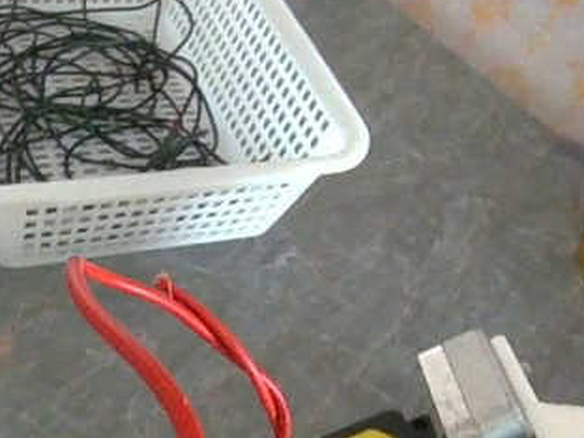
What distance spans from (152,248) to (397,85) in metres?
0.34

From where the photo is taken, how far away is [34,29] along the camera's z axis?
1.942 ft

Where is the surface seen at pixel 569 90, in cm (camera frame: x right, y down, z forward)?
(27.7, -12.7, 78.9)

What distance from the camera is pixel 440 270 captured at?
561 millimetres

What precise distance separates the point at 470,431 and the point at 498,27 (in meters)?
0.68

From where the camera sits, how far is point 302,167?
43.0cm

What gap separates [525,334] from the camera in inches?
21.28

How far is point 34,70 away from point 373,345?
1.094 feet

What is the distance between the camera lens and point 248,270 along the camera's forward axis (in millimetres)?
506

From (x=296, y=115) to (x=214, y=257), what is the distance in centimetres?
11.3

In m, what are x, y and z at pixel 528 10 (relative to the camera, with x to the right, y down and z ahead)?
(0.237, -0.209, 0.798)

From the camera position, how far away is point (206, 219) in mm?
470

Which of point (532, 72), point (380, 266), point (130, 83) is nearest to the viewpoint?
point (380, 266)

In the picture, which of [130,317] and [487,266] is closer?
[130,317]

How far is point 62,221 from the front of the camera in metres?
0.41

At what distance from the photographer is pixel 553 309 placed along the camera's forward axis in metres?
0.57

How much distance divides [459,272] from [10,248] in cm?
32.7

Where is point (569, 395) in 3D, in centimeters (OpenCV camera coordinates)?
(18.8, 12.1, 51.2)

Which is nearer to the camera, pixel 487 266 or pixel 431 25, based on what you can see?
pixel 487 266

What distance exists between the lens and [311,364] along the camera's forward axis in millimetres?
467

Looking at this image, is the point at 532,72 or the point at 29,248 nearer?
the point at 29,248

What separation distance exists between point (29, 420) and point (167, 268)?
0.14 m

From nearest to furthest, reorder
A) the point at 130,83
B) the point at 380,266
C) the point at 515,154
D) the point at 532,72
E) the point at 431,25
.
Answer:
the point at 380,266 → the point at 130,83 → the point at 515,154 → the point at 532,72 → the point at 431,25
